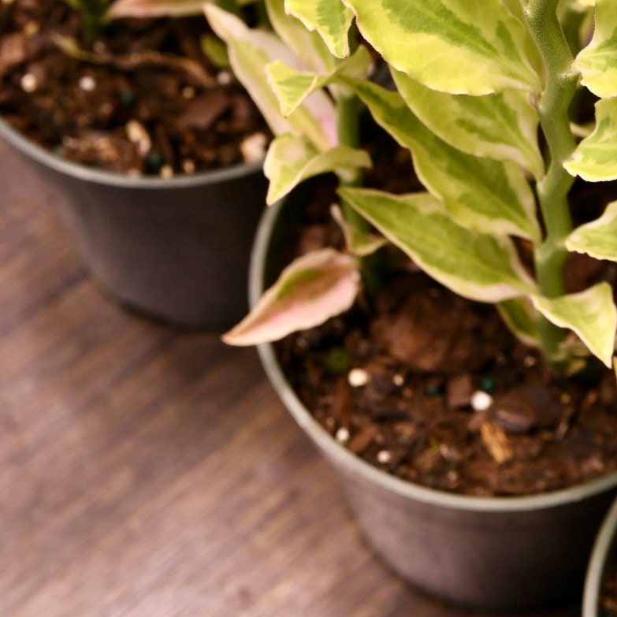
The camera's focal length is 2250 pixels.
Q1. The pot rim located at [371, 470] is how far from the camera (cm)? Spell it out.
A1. Sixty-four centimetres

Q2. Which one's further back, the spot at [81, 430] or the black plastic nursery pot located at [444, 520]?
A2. The spot at [81, 430]

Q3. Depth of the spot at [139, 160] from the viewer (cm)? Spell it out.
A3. Seventy-three centimetres

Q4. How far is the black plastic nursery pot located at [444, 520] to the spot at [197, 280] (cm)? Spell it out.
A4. Fifteen centimetres

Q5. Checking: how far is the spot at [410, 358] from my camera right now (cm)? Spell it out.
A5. Sixty-eight centimetres

